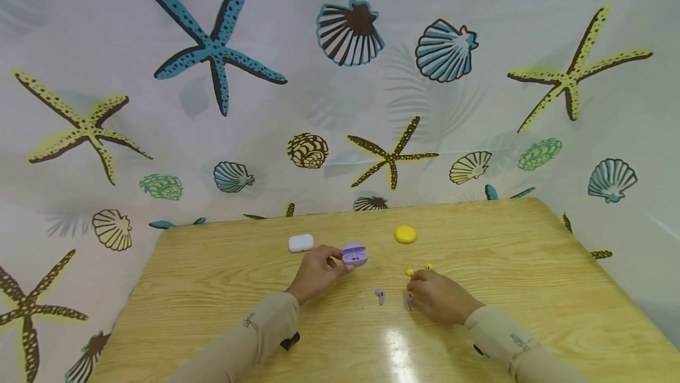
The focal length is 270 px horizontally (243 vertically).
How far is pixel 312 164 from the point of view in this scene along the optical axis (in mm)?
568

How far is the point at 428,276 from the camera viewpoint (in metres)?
0.467

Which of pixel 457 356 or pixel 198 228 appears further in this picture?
pixel 198 228

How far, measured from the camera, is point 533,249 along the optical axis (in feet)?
1.953

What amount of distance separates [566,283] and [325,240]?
1.656 feet

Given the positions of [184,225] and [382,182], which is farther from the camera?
[184,225]

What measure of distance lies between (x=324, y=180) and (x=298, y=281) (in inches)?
10.06

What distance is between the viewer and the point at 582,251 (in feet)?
1.939

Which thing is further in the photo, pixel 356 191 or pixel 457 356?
pixel 356 191

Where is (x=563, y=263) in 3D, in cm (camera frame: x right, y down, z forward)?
(48.0, 17.1, 56.7)

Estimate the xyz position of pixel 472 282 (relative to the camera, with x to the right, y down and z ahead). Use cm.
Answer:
(27.1, 20.5, 53.9)

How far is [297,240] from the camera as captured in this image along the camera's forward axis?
2.039ft

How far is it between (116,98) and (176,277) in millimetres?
409

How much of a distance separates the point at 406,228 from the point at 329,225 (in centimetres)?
18.8

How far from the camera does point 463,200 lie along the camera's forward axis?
0.700 metres

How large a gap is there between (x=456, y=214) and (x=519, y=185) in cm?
17.6

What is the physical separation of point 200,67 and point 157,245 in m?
0.504

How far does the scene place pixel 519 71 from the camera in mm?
442

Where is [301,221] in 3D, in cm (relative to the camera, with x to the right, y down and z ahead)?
(-9.6, 8.7, 69.5)

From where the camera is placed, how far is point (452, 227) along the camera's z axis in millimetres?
646

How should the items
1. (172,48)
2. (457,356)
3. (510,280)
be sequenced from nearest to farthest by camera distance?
(172,48), (457,356), (510,280)

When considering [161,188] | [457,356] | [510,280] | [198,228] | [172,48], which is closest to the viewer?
[172,48]

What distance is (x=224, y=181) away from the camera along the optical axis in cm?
56.6
